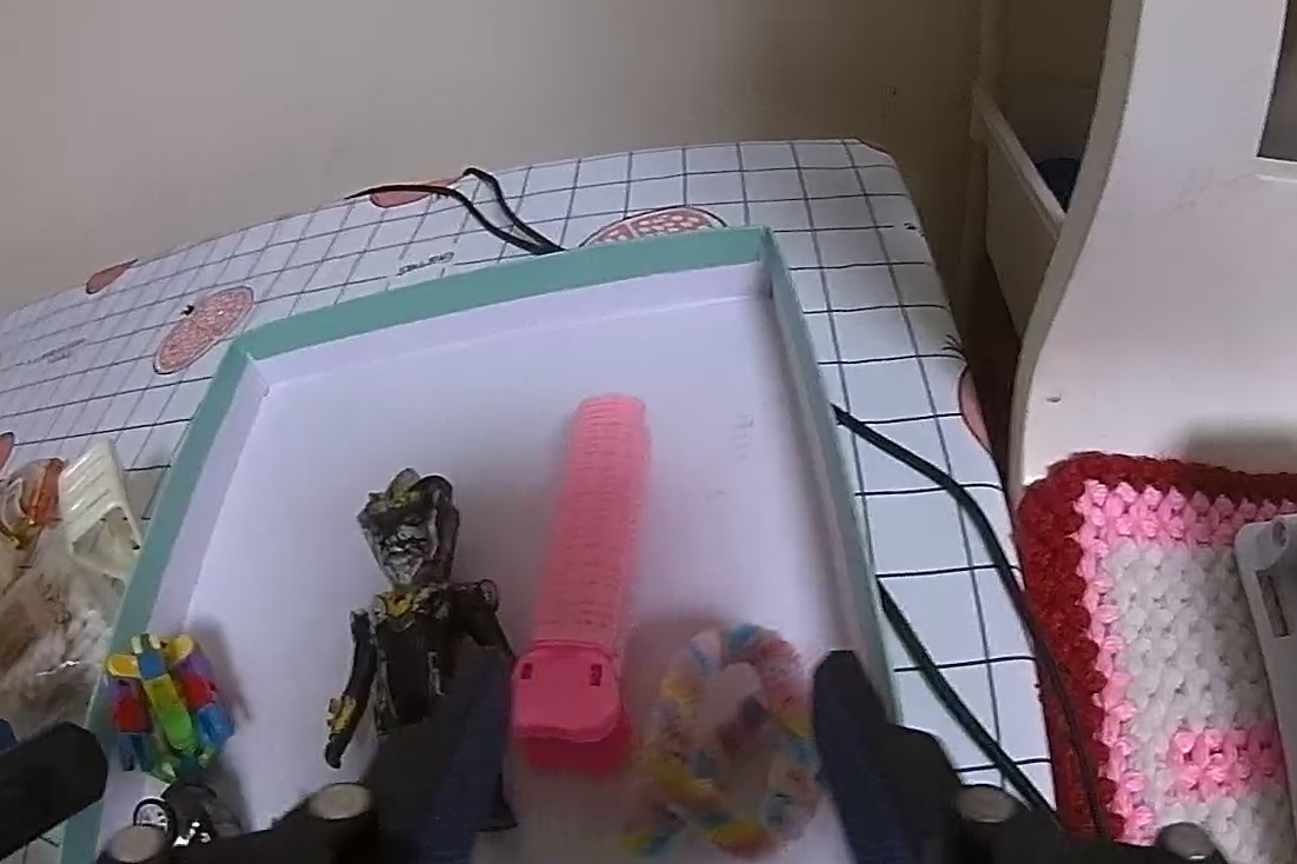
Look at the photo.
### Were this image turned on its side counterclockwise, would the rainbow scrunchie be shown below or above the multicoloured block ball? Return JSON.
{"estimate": "above"}

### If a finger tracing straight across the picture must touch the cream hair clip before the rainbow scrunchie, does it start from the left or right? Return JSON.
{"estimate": "left"}

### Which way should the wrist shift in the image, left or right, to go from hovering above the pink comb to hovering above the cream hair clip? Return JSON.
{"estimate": "left"}

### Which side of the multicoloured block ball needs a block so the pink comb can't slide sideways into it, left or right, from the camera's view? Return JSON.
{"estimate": "right"}

